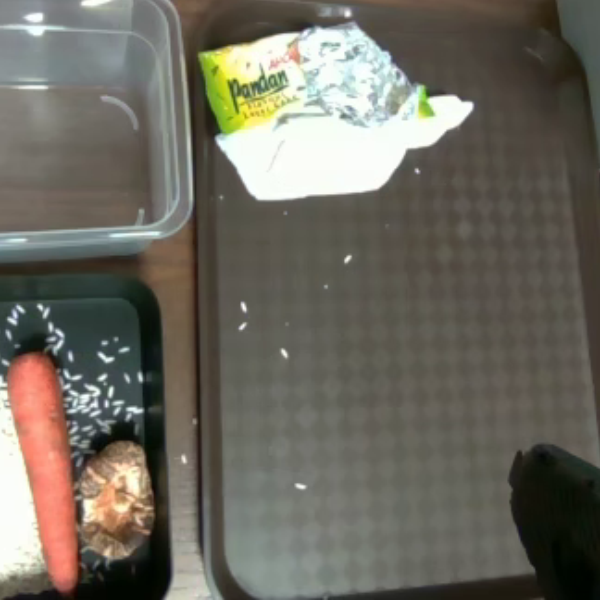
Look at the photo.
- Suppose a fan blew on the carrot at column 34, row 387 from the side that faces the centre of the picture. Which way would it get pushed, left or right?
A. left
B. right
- A
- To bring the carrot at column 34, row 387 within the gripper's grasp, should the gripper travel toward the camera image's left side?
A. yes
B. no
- A
